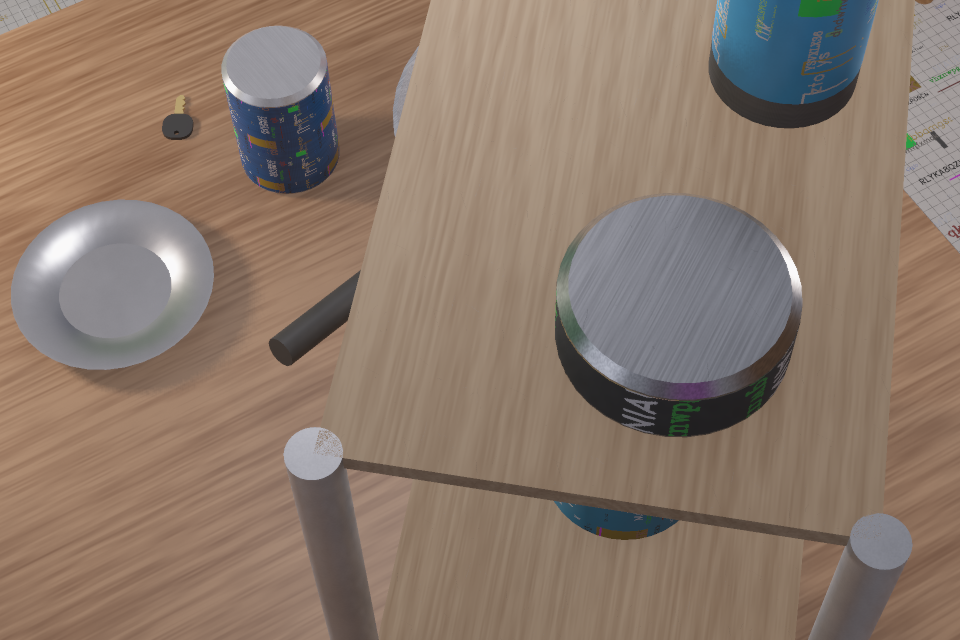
which is deeper the key located at (178,122) or the point at (545,59)
key located at (178,122)
which is deeper the point at (401,135) or the can located at (281,108)
can located at (281,108)
From this vantage point, how far off is the plate located at (112,284)? Measure in mm.
1220
If you measured straight from the can located at (281,108) to the plate located at (112,284) with a ruler, what would you get? Measure in mm.
181
What distance is the point at (162,309) from the camera at? Measure in mm.
1208
What's the depth to the point at (342,208)? Measure in mm.
1257
